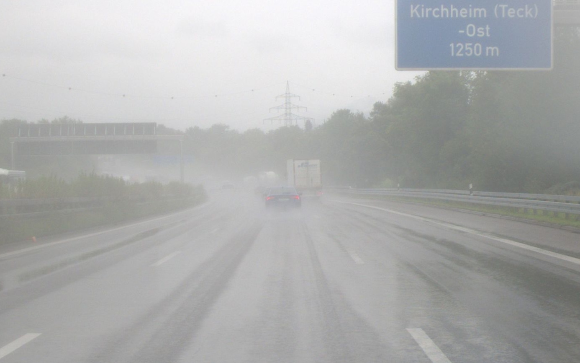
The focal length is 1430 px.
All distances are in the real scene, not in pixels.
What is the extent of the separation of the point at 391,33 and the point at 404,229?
6765mm

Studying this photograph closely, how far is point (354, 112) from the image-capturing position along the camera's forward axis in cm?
5006

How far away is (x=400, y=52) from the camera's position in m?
49.8

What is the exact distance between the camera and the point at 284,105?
1968 inches

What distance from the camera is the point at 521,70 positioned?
163ft

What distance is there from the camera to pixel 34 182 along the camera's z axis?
144ft

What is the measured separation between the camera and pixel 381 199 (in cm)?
5007

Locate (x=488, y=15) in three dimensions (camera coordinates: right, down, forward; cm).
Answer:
(686, -570, 4957)

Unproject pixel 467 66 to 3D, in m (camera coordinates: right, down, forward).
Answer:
(6.14, -3.96, 49.62)

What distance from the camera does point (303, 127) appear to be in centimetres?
4995

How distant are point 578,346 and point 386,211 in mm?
8188

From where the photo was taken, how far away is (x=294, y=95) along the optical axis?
4998cm

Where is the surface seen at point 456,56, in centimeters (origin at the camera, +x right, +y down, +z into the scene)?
(577, -429, 4963)

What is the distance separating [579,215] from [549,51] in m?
5.72

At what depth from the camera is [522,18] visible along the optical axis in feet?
163

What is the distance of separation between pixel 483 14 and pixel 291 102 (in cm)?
733
